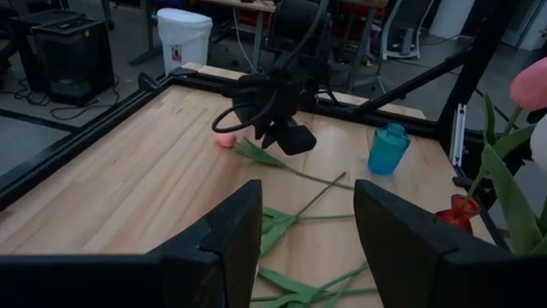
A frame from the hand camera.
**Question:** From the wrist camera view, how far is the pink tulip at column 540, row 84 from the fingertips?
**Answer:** 25.2 cm

